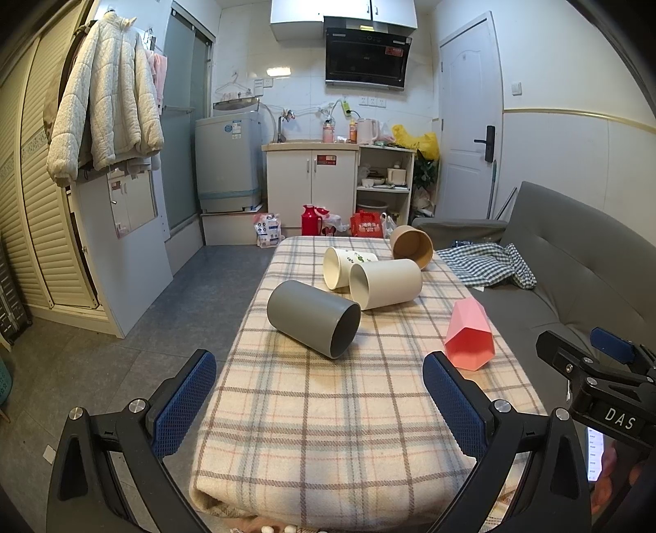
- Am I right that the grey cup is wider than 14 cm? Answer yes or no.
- no
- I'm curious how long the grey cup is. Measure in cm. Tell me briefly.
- Estimated 11.8 cm.
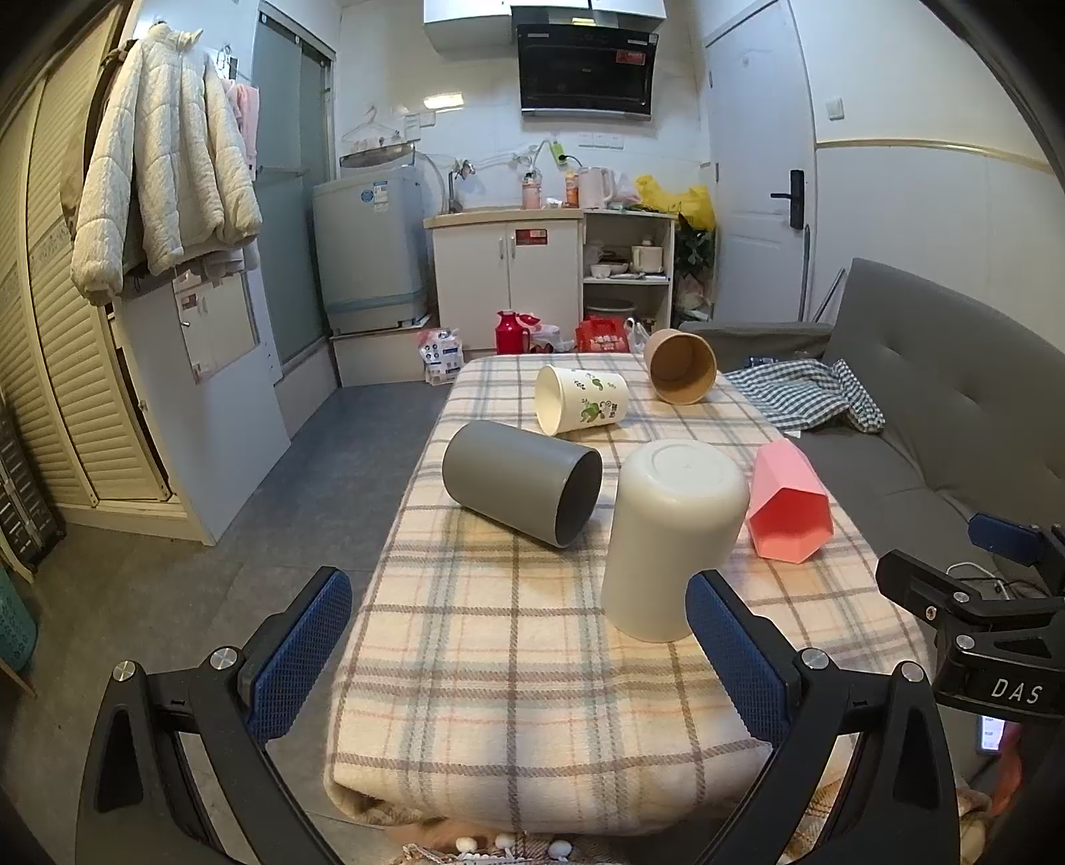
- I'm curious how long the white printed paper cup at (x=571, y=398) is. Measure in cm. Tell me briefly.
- Estimated 10.0 cm.
